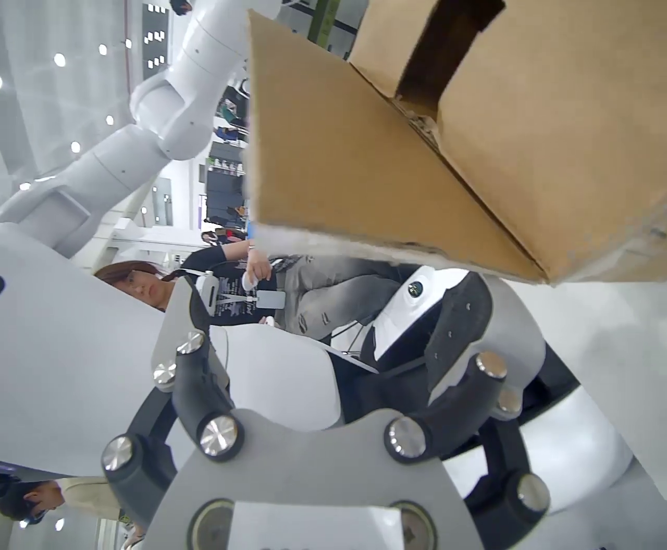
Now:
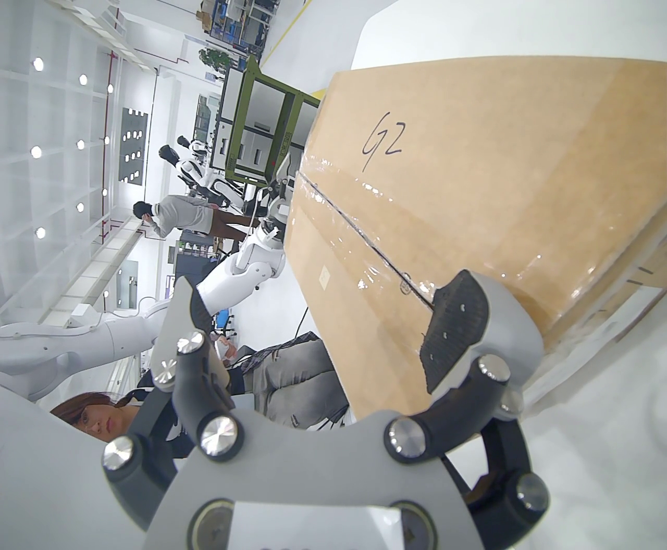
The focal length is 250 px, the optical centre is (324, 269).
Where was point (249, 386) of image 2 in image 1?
[281, 284]
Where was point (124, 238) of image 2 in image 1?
hidden
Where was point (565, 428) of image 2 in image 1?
out of view
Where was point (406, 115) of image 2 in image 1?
out of view
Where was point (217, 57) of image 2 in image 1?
out of view
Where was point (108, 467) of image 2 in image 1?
on the gripper
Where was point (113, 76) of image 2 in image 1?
out of view
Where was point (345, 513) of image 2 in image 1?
on the gripper
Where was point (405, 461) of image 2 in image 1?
on the gripper
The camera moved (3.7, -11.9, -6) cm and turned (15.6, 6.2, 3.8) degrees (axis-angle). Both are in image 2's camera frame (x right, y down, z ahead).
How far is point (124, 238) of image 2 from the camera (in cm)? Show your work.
In image 1: hidden, so can't triangulate
Estimated depth ≈ 530.3 cm
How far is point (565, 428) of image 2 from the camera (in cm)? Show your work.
In image 1: out of view, so can't triangulate
Estimated depth ≈ 18.9 cm
